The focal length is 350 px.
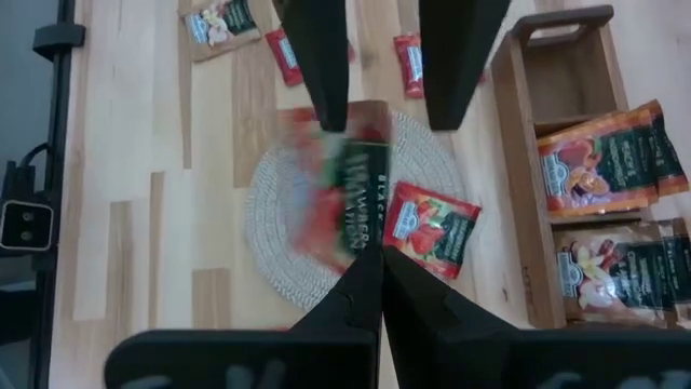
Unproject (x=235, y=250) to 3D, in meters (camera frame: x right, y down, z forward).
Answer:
(-0.103, 0.049, 0.326)

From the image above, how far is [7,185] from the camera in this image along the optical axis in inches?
12.49

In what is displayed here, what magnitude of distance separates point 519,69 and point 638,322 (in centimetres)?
20.0

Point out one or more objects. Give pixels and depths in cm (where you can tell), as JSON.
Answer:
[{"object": "brown wooden tray", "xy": [518, 162], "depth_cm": 28.7}, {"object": "dark green band", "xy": [362, 195]}]

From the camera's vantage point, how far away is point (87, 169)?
35.8 cm

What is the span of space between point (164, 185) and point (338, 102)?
0.312 metres

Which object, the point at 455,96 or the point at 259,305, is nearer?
the point at 455,96

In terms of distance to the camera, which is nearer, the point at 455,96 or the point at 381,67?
the point at 455,96

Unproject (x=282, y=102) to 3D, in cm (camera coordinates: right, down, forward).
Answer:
(-6.4, -9.4, 34.8)

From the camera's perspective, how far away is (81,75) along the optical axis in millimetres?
380

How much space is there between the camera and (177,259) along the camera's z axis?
12.99 inches

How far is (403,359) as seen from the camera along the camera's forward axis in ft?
0.259

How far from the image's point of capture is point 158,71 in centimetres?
37.0

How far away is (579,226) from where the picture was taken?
262 millimetres

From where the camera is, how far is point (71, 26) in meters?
0.383

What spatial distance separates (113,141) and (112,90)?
58 mm

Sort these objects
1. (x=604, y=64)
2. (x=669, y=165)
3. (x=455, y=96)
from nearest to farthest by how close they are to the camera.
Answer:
(x=455, y=96) → (x=669, y=165) → (x=604, y=64)

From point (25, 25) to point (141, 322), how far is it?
0.370m
